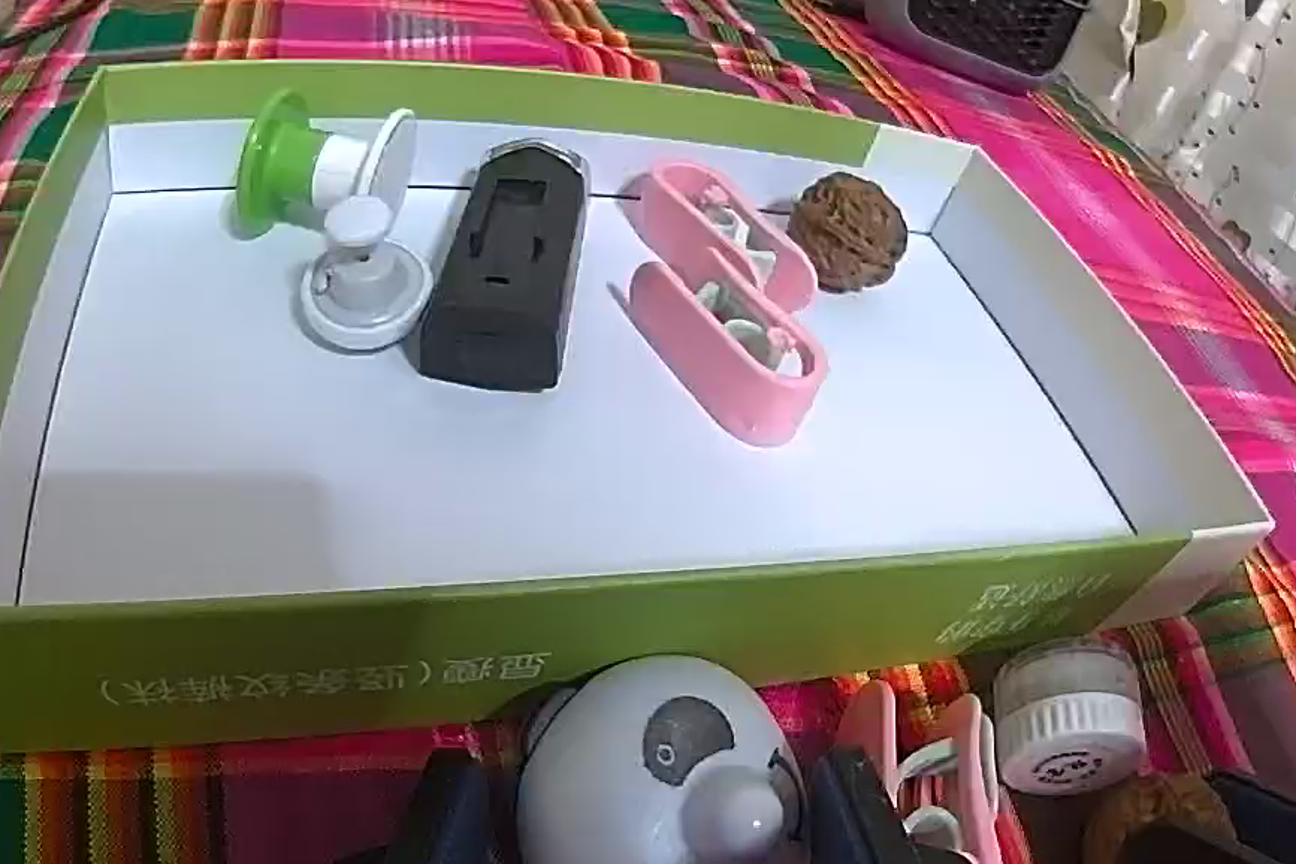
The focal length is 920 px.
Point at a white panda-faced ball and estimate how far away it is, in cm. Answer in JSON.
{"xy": [671, 816], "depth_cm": 11.0}
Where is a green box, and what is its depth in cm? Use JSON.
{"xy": [290, 674], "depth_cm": 10.7}
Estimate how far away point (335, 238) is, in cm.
14.9
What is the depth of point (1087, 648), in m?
0.144
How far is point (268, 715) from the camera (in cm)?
11.4
